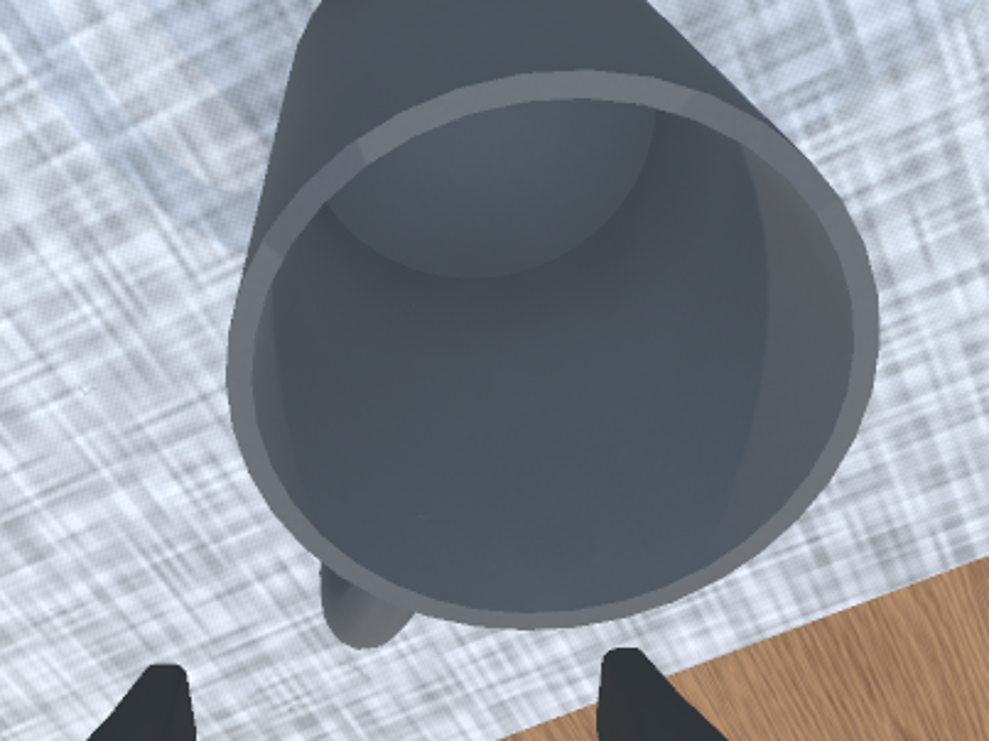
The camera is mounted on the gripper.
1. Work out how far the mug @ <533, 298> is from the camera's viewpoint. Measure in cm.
21.7
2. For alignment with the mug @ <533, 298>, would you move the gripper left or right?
right
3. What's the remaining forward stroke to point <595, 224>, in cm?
12.2
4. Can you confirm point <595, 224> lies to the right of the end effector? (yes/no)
Yes
